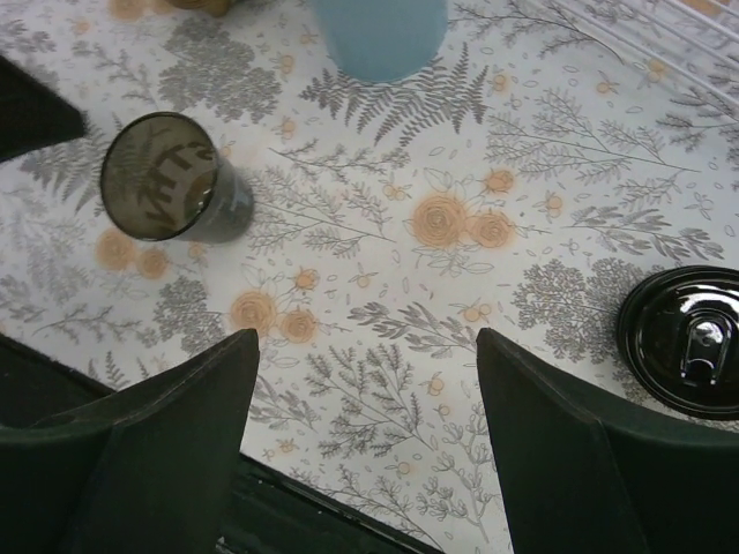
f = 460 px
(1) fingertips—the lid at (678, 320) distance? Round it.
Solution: Looks like 10 in.
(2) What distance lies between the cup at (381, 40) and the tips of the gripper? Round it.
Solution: The gap is 10 in.
